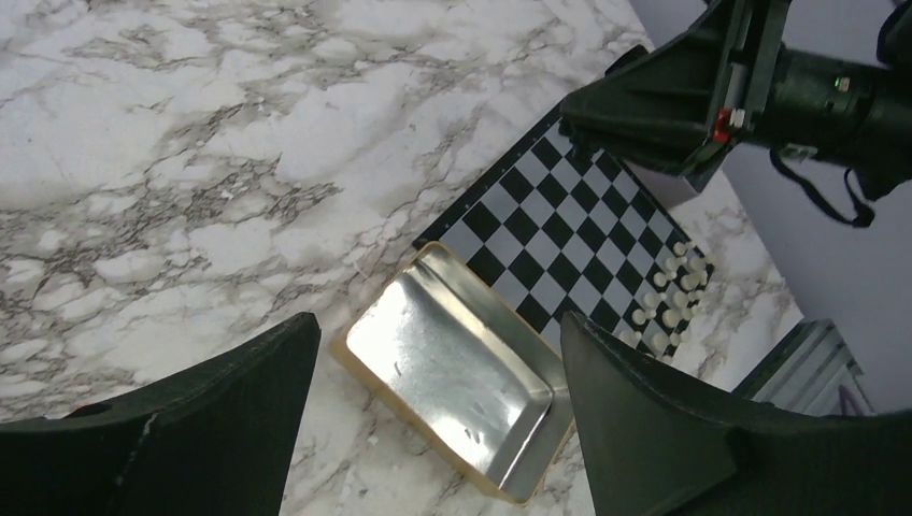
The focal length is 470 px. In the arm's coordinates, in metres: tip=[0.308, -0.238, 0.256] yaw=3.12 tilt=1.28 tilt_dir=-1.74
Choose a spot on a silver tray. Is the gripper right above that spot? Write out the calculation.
Silver tray: pixel (441, 349)
Going straight down, the gripper lands at: (309, 393)
Error right in the picture ≈ 0.106 m
Error up in the picture ≈ 0.041 m
Picture right, in the arm's axes = (cos(yaw), sin(yaw)) = (cos(3.12), sin(3.12)) = (-1.000, 0.022)
Picture up, in the arm's axes = (-sin(yaw), cos(yaw)) = (-0.022, -1.000)
Move = error right * picture right + error up * picture up = 0.106 * (-1.000, 0.022) + 0.041 * (-0.022, -1.000) = (-0.107, -0.039) m
Goal = tip + move = (0.308, -0.238) + (-0.107, -0.039) = (0.201, -0.277) m
Distance to move = sqrt((-0.107)^2 + (-0.039)^2) = 0.114 m
Lined up (within 0.02 m)? 0.114 >= 0.02, so no
